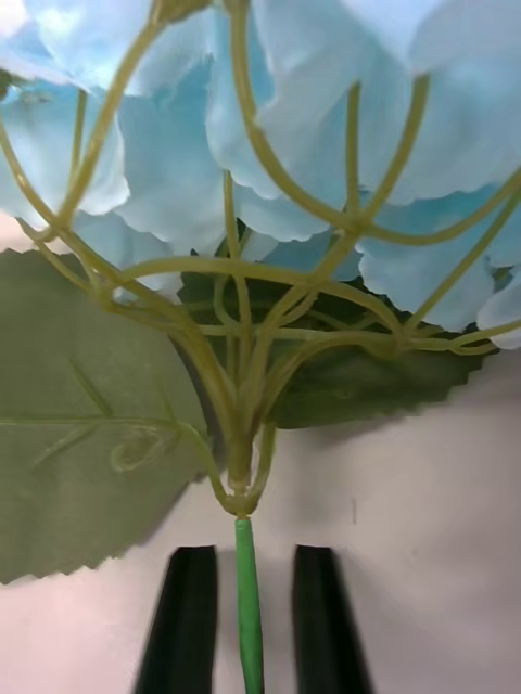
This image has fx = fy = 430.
**What's the camera depth reading for the surface at 227,652, in metres? Reply in plain English.**
Around 0.106 m.

**At what distance from the camera does the surface at 413,663 appear, in metres? Reply in plain English.**
Estimated at 0.104 m.

**the depth at the surface at 276,503, in metres? Reply in plain English.**
Around 0.113 m.

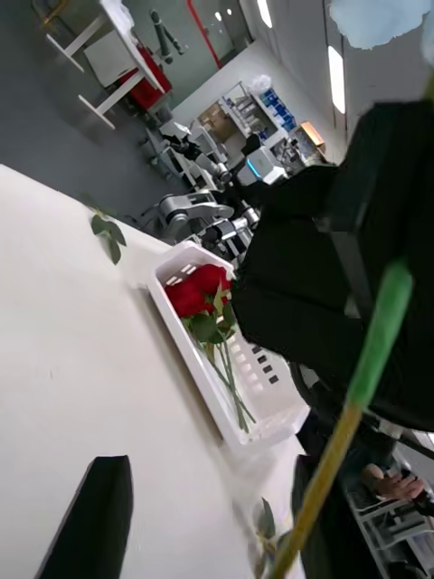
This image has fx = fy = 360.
**What's the camera depth reading for the surface at 49,166, in metres? Reply in plain English.**
Around 2.515 m.

**At what distance from the camera does the surface at 54,355 appear, in metres? Reply in plain English.**
Estimated at 0.371 m.

**the depth at the surface at 193,54, in metres? Reply in plain English.**
Around 5.877 m.

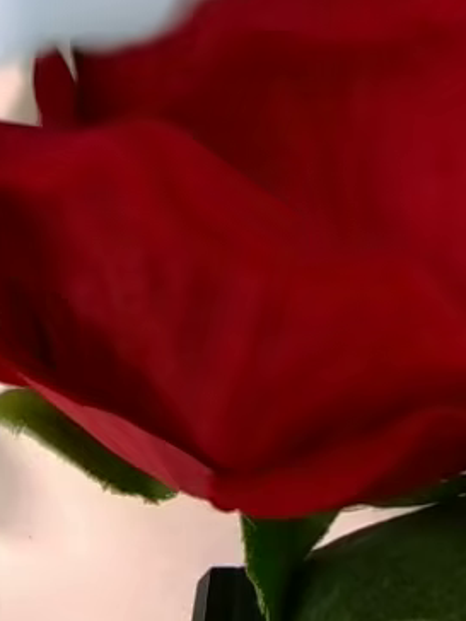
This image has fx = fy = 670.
**What's the camera depth reading for the surface at 169,562, in metres? Reply in plain English.**
Around 0.152 m.

**At what distance from the camera does the surface at 60,606 appear, in metres? Reply in plain English.**
Estimated at 0.173 m.

**the depth at the surface at 16,104, in metres? Reply in plain English.**
Around 0.148 m.

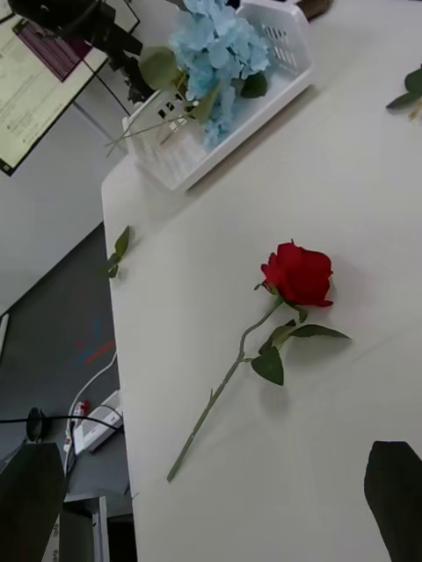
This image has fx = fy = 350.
**What's the camera depth reading for the surface at 18,150, in metres? Reply in plain English.**
Around 1.749 m.

**At what distance from the camera does the surface at 160,352 appear, in metres? Reply in plain English.**
Estimated at 0.517 m.

**the depth at the surface at 136,402, in metres? Reply in plain English.**
Around 0.497 m.

